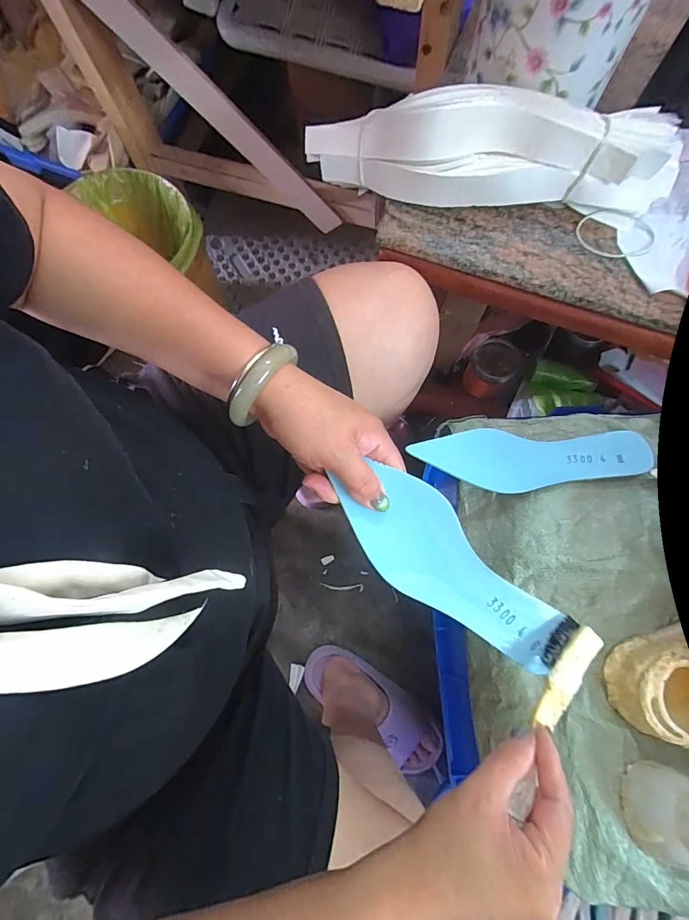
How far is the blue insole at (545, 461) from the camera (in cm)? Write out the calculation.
Opposite edges: (408, 453), (653, 453)
Physical size ≈ 27.2 cm
Size in pixels = 653 − 408 = 245 px
Focal length ≈ 400 px
Depth = focal length × physical size ÷ size in pixels = 400 × 27.2 ÷ 245 = 44.4 cm
